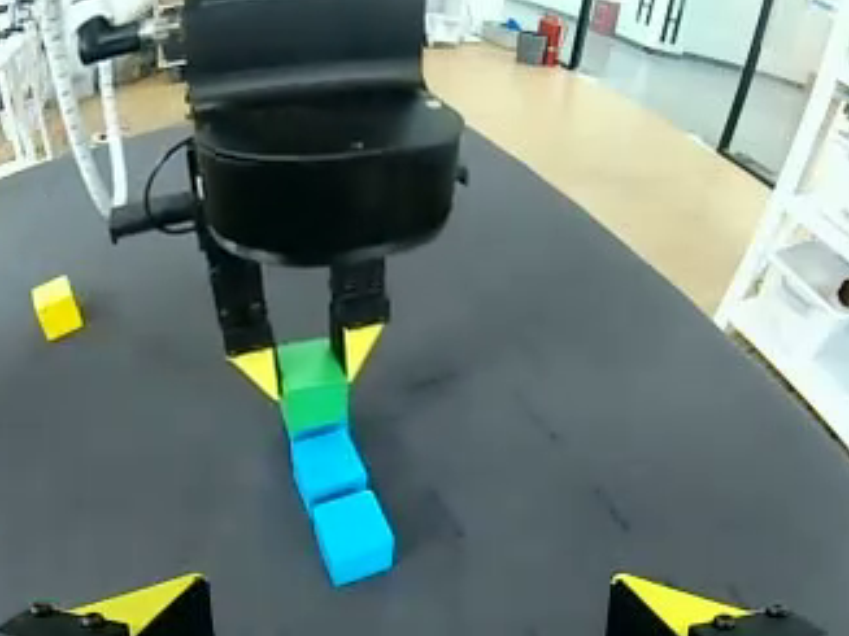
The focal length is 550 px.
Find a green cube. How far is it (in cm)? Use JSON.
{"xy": [312, 377], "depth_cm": 25.3}
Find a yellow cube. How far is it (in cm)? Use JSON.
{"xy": [53, 299], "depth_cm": 32.2}
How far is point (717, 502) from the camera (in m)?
0.302
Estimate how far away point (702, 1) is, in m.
2.528
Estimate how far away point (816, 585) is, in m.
0.263
